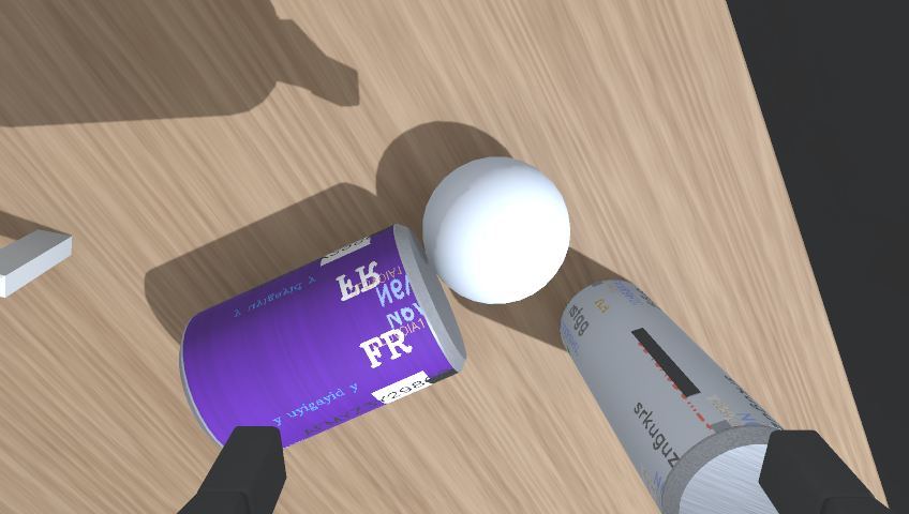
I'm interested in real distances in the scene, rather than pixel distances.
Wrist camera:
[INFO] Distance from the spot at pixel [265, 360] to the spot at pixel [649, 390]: 153 mm
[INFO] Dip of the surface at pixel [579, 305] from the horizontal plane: 90°
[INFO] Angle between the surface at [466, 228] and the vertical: 54°
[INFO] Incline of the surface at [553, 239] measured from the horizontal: 37°
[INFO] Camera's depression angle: 68°
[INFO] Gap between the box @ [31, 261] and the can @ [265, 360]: 66 mm
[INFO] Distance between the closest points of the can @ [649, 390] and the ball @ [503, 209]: 36 mm
